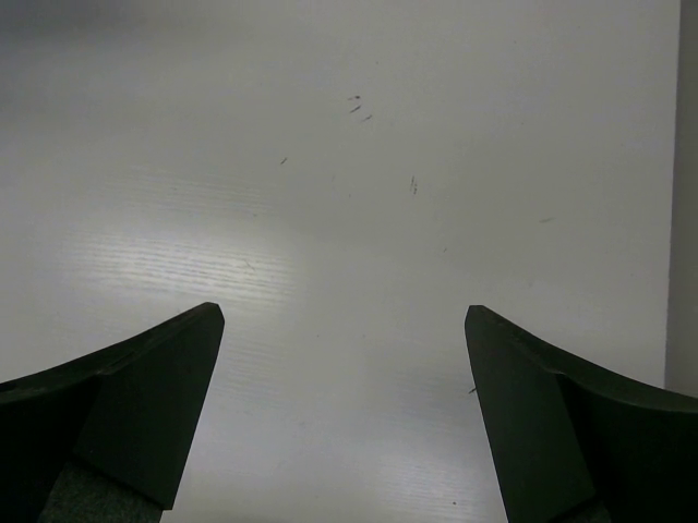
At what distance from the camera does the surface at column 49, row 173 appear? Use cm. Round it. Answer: 38 cm
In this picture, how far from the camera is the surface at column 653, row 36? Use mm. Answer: 394 mm
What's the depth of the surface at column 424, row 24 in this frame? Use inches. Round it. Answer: 16 in
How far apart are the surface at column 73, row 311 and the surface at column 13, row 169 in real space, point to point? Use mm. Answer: 143 mm
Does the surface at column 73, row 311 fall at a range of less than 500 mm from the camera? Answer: yes
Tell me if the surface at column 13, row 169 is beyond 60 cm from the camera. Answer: no
